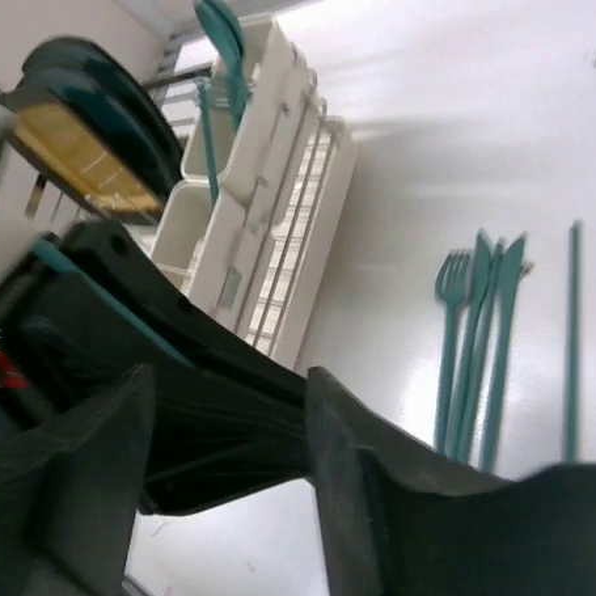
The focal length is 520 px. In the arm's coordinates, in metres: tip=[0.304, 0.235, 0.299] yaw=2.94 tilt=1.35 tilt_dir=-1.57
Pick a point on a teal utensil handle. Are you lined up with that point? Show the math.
Teal utensil handle: at (451, 328)
Spot straight below the gripper: (520, 462)
Gap right in the image: about -0.030 m
Gap up in the image: about 0.102 m
Image right, in the arm's axes = (cos(yaw), sin(yaw)) = (cos(2.94), sin(2.94)) = (-0.980, 0.200)
Image up, in the arm's axes = (-sin(yaw), cos(yaw)) = (-0.200, -0.980)
Move = gap right * image right + gap up * image up = -0.030 * (-0.980, 0.200) + 0.102 * (-0.200, -0.980) = (0.009, -0.106) m
Goal = tip + move = (0.304, 0.235) + (0.009, -0.106) = (0.313, 0.129) m
Distance to move = sqrt(0.009^2 + (-0.106)^2) = 0.106 m
Lined up (within 0.02 m)? 0.106 >= 0.02, so no
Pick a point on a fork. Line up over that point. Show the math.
Fork: at (451, 282)
Spot straight below the gripper: (520, 462)
Gap right in the image: about -0.023 m
Gap up in the image: about 0.137 m
Image right, in the arm's axes = (cos(yaw), sin(yaw)) = (cos(2.94), sin(2.94)) = (-0.980, 0.200)
Image up, in the arm's axes = (-sin(yaw), cos(yaw)) = (-0.200, -0.980)
Move = gap right * image right + gap up * image up = -0.023 * (-0.980, 0.200) + 0.137 * (-0.200, -0.980) = (-0.005, -0.139) m
Goal = tip + move = (0.304, 0.235) + (-0.005, -0.139) = (0.299, 0.096) m
Distance to move = sqrt((-0.005)^2 + (-0.139)^2) = 0.139 m
Lined up before moving (within 0.02 m)? 0.139 >= 0.02, so no
